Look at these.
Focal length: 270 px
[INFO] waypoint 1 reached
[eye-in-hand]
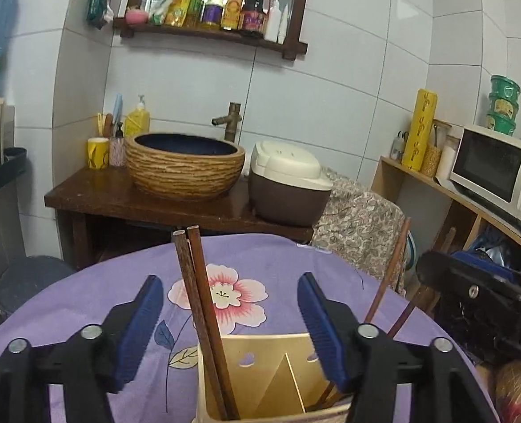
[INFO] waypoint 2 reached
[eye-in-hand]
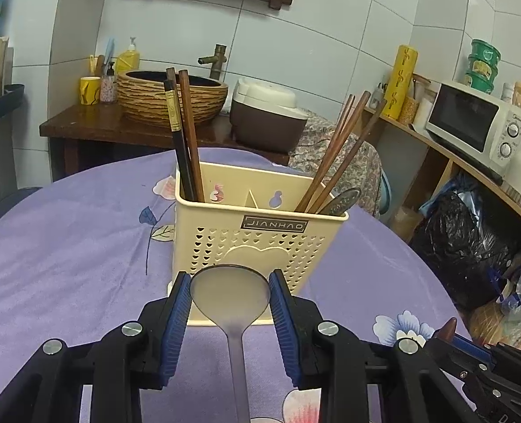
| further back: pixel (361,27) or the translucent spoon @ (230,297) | pixel (361,27) |
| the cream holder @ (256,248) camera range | 21.6 cm |
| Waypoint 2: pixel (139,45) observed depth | 90.2 cm |
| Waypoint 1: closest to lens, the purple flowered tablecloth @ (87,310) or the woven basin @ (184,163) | the purple flowered tablecloth |
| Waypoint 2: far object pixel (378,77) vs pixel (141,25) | pixel (378,77) |
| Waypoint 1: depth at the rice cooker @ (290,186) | 67.6 cm |
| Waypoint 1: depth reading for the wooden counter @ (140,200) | 70.6 cm |
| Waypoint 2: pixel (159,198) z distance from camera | 43.2 cm |
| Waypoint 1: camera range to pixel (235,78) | 99.0 cm |
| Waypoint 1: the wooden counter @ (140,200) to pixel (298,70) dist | 80.3 cm |
